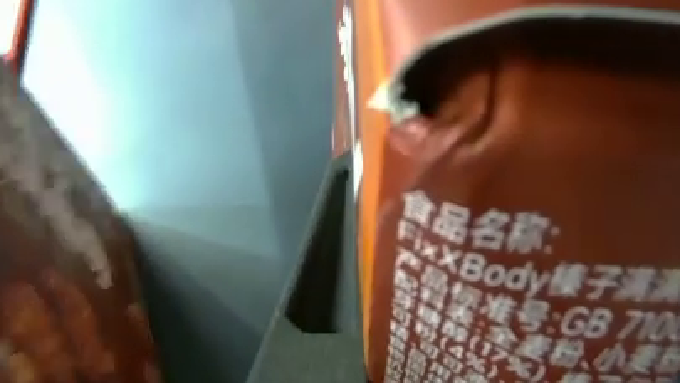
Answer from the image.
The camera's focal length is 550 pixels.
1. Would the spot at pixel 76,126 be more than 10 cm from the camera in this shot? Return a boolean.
true
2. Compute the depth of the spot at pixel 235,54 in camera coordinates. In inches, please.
12.0
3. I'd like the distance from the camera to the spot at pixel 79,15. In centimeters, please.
34.1
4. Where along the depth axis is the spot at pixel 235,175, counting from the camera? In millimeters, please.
256
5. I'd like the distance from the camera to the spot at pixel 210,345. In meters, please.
0.210
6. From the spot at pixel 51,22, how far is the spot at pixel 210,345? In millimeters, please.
243
